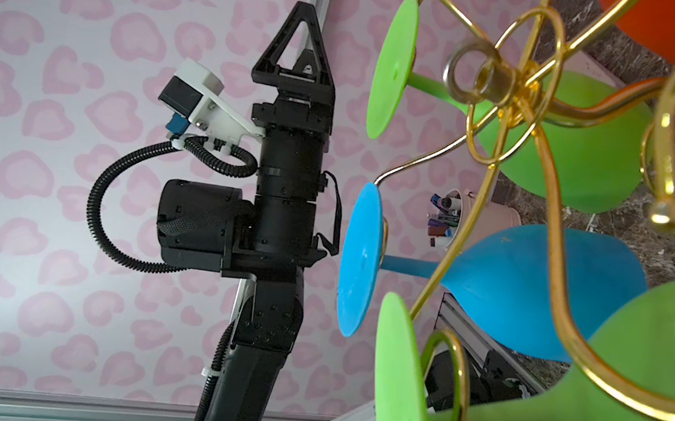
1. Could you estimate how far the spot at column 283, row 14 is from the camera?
It's roughly 71.8 cm from the lens.
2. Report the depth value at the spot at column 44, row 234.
I'd estimate 74.1 cm.
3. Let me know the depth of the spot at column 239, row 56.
Estimated at 72.4 cm.
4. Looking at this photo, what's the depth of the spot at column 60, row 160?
Looks like 72.7 cm.
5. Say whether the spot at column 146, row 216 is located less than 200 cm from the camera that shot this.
Yes.
